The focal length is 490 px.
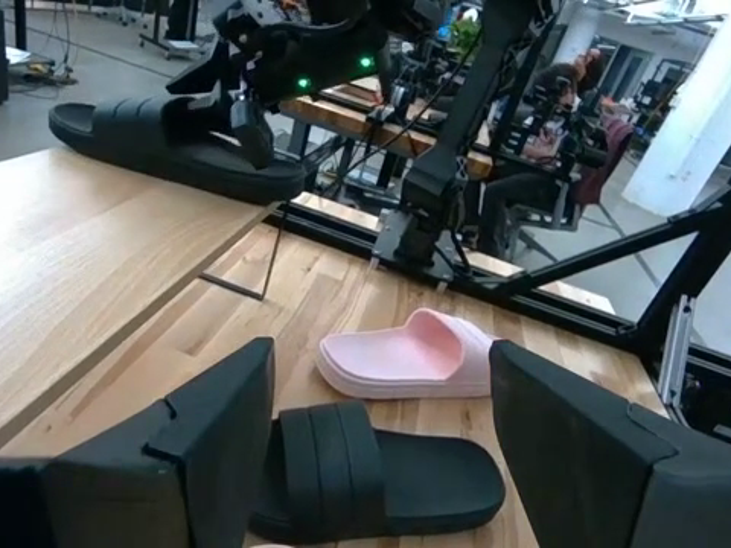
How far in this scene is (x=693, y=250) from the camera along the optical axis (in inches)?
26.66

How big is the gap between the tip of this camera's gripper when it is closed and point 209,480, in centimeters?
5.1

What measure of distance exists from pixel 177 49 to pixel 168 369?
562.6 centimetres

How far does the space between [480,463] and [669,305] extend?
0.461 m

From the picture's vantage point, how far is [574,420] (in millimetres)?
73

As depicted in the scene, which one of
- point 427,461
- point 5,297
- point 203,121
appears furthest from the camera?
point 203,121

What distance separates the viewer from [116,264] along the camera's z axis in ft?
1.043

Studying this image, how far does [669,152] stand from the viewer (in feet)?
13.354

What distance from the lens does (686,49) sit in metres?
4.189

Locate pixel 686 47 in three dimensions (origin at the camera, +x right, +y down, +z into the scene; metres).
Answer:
(2.655, -1.876, 4.188)

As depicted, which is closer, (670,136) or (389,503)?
(389,503)

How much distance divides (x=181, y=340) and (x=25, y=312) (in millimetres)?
244

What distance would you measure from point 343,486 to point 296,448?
1.69 inches

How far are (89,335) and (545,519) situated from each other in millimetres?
248

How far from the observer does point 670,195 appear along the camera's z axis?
413.6 cm

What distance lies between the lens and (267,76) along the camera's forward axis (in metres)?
0.439

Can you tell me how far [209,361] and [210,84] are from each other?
263 mm

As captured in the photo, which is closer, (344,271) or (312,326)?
(312,326)

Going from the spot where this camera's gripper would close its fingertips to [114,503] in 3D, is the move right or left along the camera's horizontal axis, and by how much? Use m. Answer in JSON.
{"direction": "left", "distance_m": 0.029}

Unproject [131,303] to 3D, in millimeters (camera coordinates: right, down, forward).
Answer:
(-140, 18, 287)

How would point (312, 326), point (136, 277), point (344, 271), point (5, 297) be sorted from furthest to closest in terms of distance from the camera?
point (344, 271)
point (312, 326)
point (136, 277)
point (5, 297)

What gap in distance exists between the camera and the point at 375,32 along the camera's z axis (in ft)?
1.353

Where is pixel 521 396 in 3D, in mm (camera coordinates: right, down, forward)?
(28, 22, 89)

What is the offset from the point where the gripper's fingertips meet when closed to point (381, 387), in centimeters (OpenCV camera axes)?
(1.0, 9.2, 37.8)

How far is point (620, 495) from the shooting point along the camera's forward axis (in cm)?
6.3

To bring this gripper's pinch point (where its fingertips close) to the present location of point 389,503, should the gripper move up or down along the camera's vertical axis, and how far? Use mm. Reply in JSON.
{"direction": "down", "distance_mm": 148}

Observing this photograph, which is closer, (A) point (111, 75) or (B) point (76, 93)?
(B) point (76, 93)
